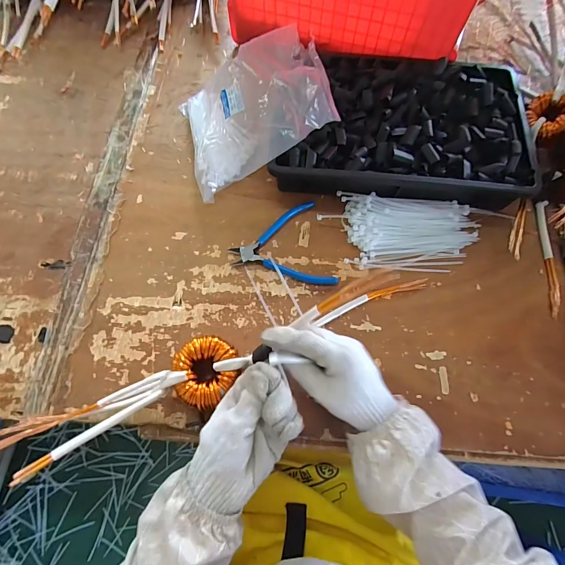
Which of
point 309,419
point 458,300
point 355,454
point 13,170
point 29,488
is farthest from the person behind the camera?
point 29,488

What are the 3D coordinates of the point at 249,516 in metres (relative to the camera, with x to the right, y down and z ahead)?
(-0.042, 0.298, 0.428)

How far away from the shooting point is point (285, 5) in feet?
1.78

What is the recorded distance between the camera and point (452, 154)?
47.3 cm

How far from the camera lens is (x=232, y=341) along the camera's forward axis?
0.43 meters

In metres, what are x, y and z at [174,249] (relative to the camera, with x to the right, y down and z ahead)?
(-0.152, -0.047, 0.473)

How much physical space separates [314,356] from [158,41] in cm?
65.6

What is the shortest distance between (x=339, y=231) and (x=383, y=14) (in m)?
0.34

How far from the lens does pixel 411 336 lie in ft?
1.42

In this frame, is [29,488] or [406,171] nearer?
[406,171]

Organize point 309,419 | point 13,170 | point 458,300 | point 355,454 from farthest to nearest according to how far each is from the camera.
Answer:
point 13,170
point 458,300
point 309,419
point 355,454

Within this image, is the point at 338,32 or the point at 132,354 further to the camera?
the point at 338,32

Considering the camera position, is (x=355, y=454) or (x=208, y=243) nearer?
(x=355, y=454)

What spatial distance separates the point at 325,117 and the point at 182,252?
0.26 metres

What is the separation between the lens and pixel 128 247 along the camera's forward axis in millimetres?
472

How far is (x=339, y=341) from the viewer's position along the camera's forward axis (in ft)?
1.11

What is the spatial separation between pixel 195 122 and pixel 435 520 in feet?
1.95

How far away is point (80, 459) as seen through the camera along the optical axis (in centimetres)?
101.9

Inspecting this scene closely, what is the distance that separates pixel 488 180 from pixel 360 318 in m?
0.26

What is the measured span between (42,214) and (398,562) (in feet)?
2.13

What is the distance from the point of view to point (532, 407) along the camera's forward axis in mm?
403

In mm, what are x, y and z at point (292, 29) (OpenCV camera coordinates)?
(14, -365, 485)

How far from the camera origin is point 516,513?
100.0 cm
